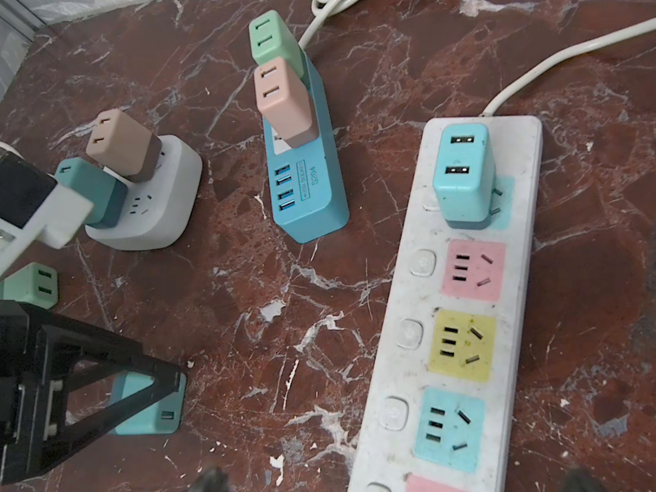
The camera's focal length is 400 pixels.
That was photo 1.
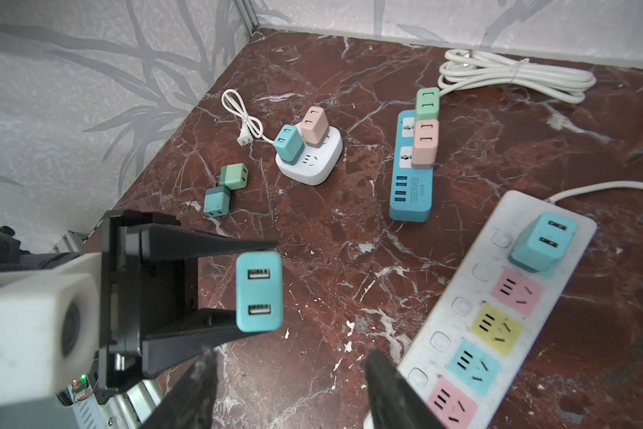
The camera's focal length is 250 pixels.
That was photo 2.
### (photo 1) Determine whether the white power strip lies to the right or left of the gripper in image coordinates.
Right.

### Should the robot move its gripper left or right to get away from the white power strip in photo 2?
Left.

